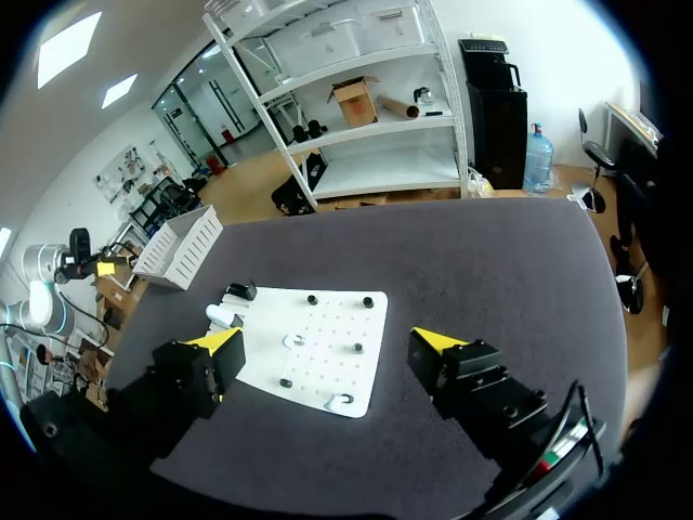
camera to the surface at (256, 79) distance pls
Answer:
255.7 cm
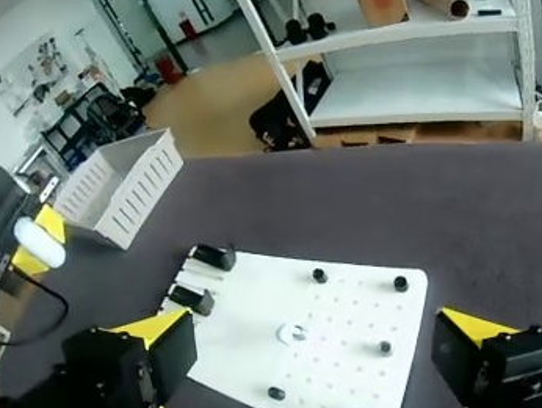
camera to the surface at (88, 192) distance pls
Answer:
76.9 cm
